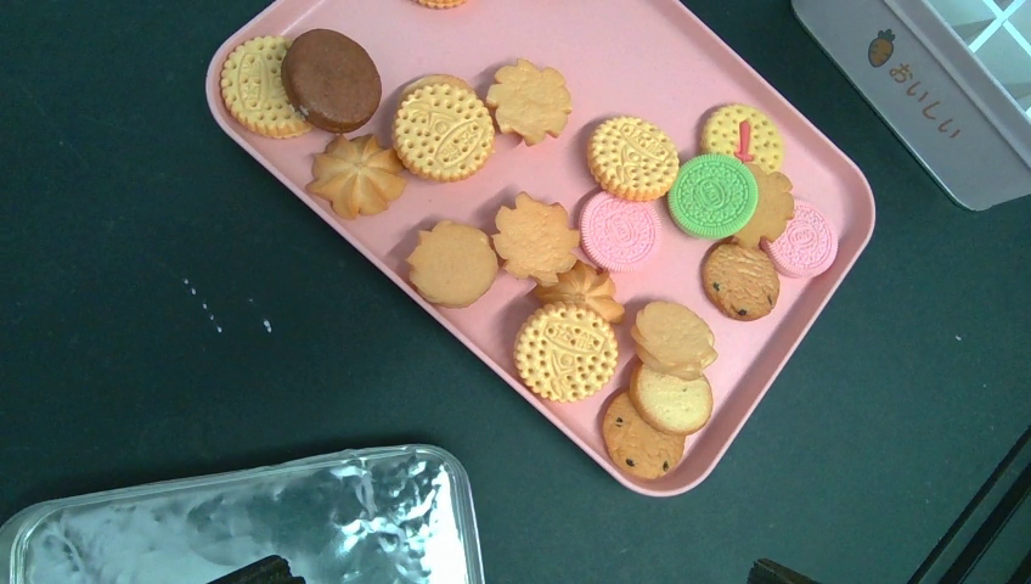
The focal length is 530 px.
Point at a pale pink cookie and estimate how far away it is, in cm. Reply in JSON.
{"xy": [620, 225], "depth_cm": 26.8}
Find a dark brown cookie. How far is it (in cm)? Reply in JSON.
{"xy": [331, 76], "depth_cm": 23.4}
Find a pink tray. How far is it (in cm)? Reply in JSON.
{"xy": [649, 67], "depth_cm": 29.2}
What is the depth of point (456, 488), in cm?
23.9
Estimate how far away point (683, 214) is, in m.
0.272
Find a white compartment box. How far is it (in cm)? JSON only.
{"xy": [933, 55], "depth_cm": 27.7}
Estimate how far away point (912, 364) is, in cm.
29.5
